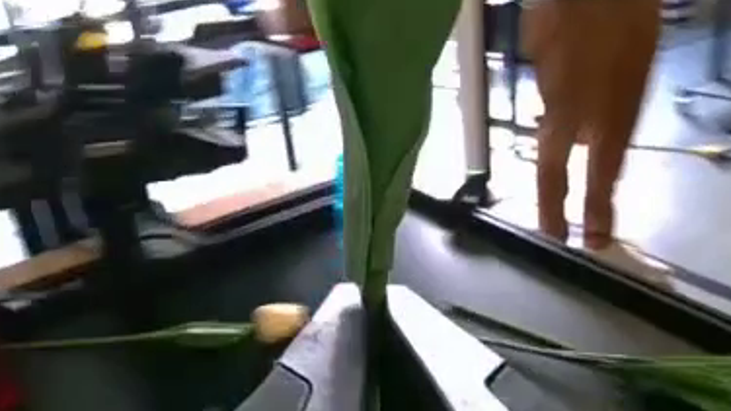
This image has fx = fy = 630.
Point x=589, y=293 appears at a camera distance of 24 in.
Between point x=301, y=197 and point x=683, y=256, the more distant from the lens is point x=683, y=256.
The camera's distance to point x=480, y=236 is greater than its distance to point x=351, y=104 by 25 in.
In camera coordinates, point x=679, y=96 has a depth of 142 in.
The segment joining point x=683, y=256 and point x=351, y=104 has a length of 96 in.
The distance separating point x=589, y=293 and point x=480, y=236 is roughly 6 in.
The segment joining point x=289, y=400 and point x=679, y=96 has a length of 157 in.
